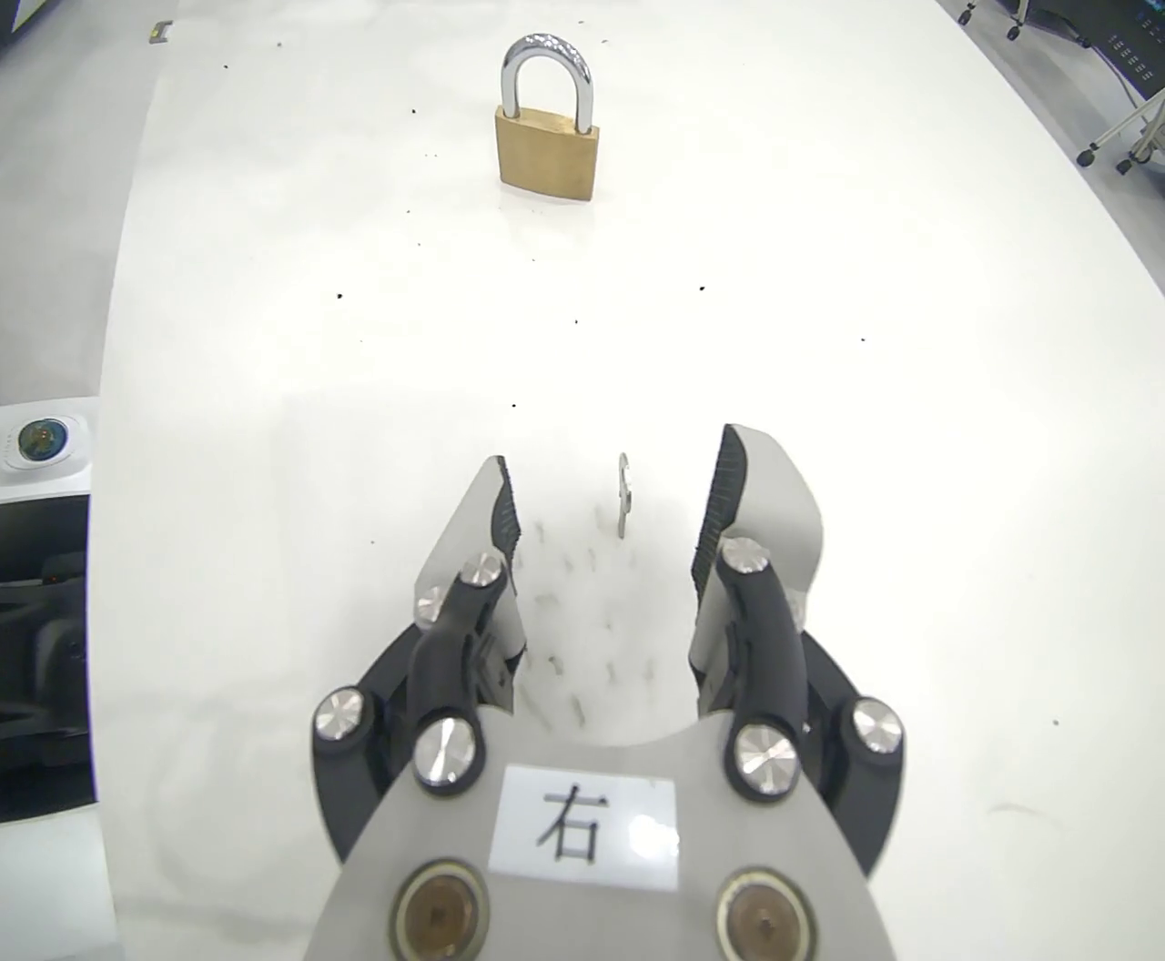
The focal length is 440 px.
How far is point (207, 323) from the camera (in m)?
0.171
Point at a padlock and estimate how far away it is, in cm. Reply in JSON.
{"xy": [546, 155], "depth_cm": 19.2}
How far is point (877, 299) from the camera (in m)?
0.208
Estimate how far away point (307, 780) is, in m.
0.123
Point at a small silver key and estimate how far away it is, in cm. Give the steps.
Pixel: (624, 496)
Edges: (624, 537), (625, 453)
Size in the image = √((625 - 624)² + (537 - 453)²) = 84 px
Physical size ≈ 3.1 cm
Distance from the camera = focal length · physical size / size in the image = 440 · 3.1 / 84 = 16.2 cm
